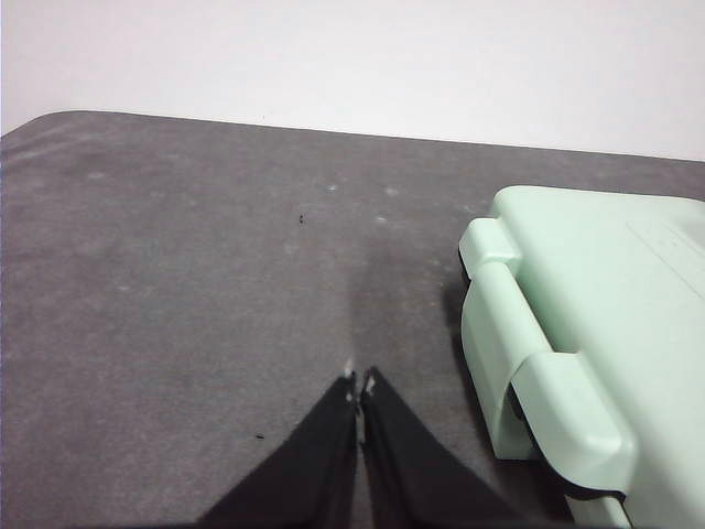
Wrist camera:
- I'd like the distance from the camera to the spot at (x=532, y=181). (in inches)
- 24.0 inches
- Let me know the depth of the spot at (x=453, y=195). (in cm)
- 54.9 centimeters
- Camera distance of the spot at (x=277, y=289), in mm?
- 366 millimeters
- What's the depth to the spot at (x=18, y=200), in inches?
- 17.3 inches
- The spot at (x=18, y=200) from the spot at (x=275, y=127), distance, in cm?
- 34.0 centimeters
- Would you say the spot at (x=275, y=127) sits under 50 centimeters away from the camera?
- no
